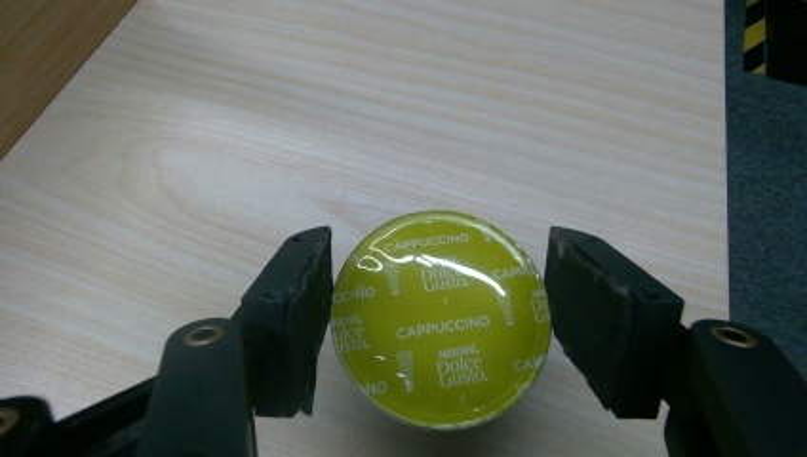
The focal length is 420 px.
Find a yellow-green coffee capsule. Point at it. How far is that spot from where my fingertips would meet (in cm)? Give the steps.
Where the fingertips would meet: pixel (435, 252), depth ≈ 11.2 cm
Yellow-green coffee capsule: pixel (440, 332), depth ≈ 8.4 cm
Forward = object depth - fingertip depth = 8.4 - 11.2 = -2.8 cm
Right of the fingertips ≈ -0.1 cm
Down from the fingertips ≈ 1.5 cm
Straight-line distance = sqrt(forward^2 + right^2 + down^2) = sqrt((-2.8)^2 + (-0.1)^2 + 1.5^2) = 3.2 cm
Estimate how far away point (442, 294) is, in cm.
8.7
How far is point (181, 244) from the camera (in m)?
0.146
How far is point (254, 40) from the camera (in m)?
0.187
